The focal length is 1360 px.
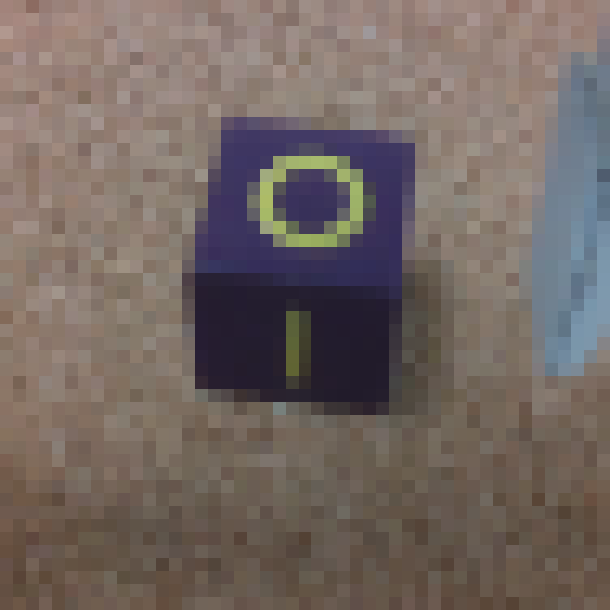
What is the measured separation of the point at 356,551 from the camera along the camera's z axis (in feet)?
0.744

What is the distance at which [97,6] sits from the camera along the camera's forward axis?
31.4 cm

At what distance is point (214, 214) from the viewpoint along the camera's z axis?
0.752 ft

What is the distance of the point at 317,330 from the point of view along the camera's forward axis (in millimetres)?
228

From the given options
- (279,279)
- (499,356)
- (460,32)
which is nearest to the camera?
(279,279)

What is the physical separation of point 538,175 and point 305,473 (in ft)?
0.290

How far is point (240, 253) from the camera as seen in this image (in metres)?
0.224

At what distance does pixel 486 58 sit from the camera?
0.307 meters

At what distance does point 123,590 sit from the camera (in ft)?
0.726

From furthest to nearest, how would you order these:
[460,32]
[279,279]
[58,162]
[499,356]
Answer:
[460,32] → [58,162] → [499,356] → [279,279]

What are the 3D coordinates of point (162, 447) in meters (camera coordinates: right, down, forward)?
(-0.025, 0.025, 0.239)

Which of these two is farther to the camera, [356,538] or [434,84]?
[434,84]

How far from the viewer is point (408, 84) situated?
0.986 ft

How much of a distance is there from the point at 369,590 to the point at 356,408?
3.5 centimetres

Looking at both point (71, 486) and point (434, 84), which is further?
point (434, 84)

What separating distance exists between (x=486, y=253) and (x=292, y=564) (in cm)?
7.9

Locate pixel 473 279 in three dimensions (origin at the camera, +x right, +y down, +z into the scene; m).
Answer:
(0.033, -0.005, 0.265)

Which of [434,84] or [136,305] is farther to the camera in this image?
[434,84]

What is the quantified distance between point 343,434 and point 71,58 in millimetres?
115

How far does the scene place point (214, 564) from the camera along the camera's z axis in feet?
0.736

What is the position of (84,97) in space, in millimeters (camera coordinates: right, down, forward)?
(-48, -45, 295)

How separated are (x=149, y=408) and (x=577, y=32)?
13.9cm

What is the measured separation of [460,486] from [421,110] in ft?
0.311
